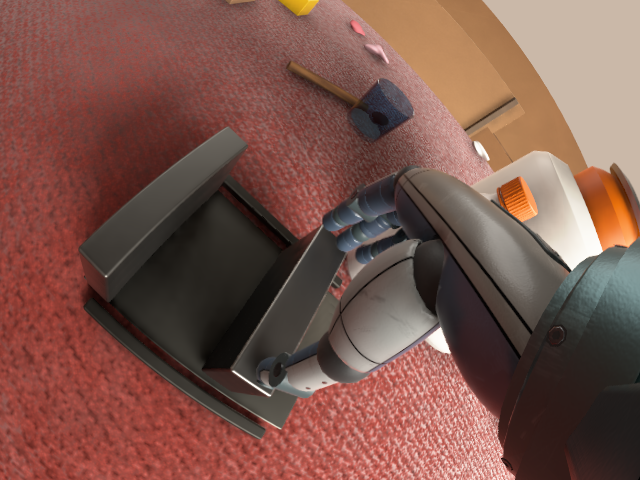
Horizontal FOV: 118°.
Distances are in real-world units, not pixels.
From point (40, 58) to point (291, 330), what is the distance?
33.3cm

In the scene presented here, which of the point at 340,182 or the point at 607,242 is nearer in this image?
the point at 607,242

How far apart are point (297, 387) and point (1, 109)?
0.303 meters

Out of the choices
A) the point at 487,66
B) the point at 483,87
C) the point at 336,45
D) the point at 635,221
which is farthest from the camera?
the point at 483,87

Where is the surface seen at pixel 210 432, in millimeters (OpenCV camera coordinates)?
(-74, 130, 174)

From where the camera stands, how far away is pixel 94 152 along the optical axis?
19.1 centimetres

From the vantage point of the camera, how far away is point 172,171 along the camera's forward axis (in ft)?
0.534

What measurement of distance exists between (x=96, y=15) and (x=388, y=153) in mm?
441

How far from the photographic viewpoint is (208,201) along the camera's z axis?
0.241m

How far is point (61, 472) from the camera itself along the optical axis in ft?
0.336

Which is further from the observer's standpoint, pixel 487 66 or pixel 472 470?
pixel 487 66

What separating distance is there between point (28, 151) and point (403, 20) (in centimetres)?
160.1

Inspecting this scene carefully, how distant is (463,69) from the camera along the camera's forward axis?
4.169 ft

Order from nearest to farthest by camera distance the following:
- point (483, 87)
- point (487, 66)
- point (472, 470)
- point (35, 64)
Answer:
point (35, 64) → point (472, 470) → point (487, 66) → point (483, 87)

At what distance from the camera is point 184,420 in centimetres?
16.8

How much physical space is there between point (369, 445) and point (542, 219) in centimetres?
25.5

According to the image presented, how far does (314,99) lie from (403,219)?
1.103 ft

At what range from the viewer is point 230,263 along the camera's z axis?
23.4 cm

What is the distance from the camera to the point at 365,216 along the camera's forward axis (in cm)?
16.8

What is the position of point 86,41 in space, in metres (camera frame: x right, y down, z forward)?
(-0.239, -0.203, 0.208)

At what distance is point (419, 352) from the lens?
32.8 cm

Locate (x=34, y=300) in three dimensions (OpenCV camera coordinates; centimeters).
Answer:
(-18.0, 3.8, 13.5)
